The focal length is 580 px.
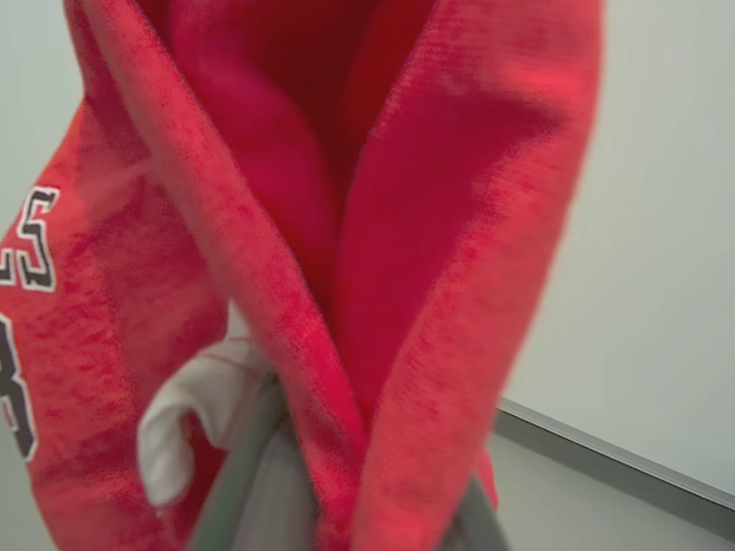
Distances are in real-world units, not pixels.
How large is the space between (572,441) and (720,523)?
0.609 ft

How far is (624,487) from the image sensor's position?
0.763m

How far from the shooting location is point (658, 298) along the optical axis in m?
0.625

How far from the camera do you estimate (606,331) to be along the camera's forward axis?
666mm

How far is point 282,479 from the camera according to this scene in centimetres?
6.7

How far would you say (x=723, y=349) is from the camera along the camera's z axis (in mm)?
617

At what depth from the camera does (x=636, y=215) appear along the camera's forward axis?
60.1 cm

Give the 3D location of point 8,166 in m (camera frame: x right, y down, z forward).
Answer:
(-0.425, -0.129, 0.653)

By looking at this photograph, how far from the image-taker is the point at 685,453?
682 mm

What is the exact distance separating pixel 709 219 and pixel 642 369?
0.185m

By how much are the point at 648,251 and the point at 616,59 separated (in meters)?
0.196

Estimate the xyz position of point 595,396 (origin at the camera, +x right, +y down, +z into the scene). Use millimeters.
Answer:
(267, 142, 706)

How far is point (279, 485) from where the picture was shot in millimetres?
66

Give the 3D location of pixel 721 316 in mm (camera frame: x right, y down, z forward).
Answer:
(354, 41, 605)

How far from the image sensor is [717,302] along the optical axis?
0.600 metres
